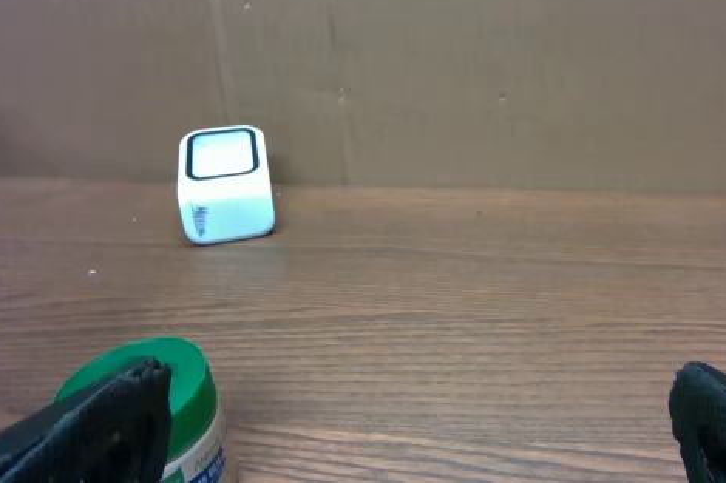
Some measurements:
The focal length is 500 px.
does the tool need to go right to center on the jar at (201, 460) no
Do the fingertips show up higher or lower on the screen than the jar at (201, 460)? higher
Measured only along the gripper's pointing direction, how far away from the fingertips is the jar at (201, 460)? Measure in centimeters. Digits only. 8.8
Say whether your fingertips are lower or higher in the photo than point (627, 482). higher
